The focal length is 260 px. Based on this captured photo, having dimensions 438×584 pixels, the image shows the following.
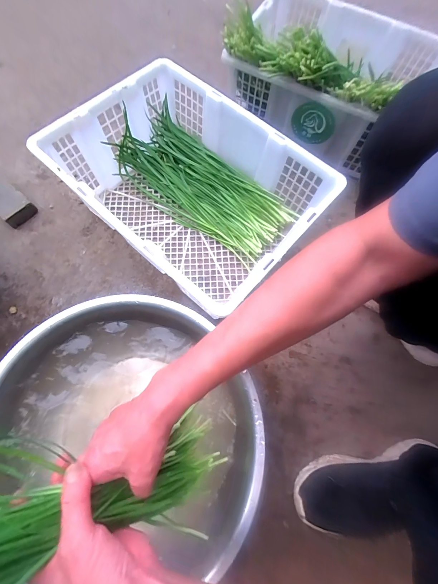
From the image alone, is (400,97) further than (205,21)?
No

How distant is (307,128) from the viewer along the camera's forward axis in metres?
0.604

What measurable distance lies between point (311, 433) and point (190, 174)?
0.598m

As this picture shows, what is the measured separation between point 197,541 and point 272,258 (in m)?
0.407

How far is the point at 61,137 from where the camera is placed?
47.5 cm

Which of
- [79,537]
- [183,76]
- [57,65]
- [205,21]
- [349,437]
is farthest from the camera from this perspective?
[205,21]

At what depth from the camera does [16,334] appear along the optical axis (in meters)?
0.503

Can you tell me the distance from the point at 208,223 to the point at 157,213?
4.94 inches

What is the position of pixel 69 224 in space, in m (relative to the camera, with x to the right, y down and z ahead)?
(-0.336, -0.151, 0.584)

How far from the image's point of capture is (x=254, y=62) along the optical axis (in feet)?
1.698

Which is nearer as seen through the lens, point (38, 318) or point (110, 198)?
point (38, 318)

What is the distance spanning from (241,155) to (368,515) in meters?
0.681

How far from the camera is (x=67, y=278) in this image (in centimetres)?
54.5

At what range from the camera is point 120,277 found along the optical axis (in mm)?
548

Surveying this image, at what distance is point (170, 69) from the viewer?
0.535 meters

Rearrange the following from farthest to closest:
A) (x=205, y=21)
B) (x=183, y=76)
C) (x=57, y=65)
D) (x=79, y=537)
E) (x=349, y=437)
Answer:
(x=205, y=21) > (x=57, y=65) > (x=183, y=76) > (x=349, y=437) > (x=79, y=537)

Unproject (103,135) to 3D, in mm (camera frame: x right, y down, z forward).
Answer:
(-236, -322, 531)

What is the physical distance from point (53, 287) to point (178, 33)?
94.2cm

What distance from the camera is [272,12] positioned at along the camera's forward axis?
24.72 inches

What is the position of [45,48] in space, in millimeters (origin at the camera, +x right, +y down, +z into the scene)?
(-467, -653, 696)

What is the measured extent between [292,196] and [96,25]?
2.524 ft

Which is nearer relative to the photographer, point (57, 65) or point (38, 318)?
point (38, 318)

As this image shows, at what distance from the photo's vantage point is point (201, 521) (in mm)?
365
